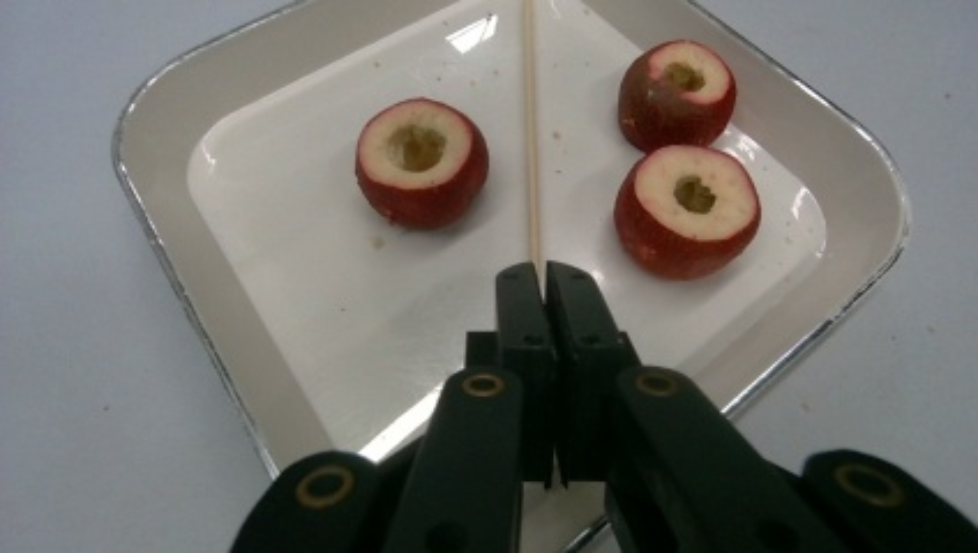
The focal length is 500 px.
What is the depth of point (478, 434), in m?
0.06
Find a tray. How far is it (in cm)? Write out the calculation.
Pixel: (335, 298)
Opposite edges: (159, 255), (889, 159)
Size in pixels = √((889 − 159)² + (255 − 159)²) = 736 px
True size ≈ 16.7 cm
Distance = focal length × true size ÷ size in pixels = 500 × 16.7 ÷ 736 = 11.3 cm
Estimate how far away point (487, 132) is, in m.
0.14
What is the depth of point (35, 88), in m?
0.15
